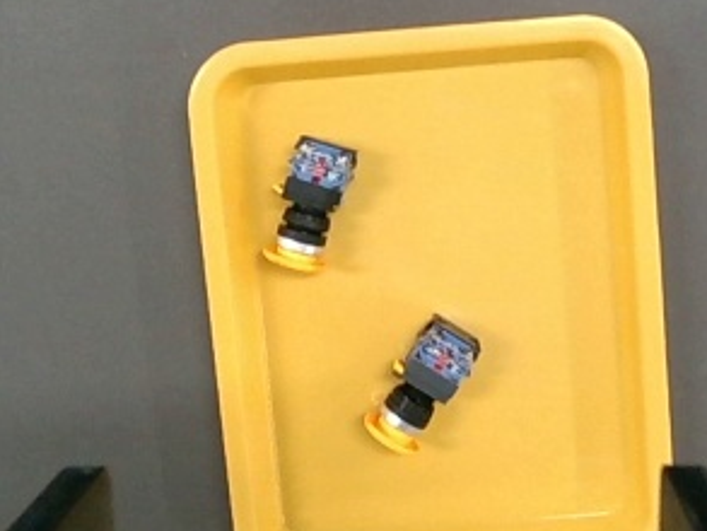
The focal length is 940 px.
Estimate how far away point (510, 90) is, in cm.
56.7
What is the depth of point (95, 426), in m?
0.592
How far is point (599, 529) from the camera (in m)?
0.578
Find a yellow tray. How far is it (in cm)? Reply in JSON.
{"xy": [500, 208], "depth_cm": 57.3}
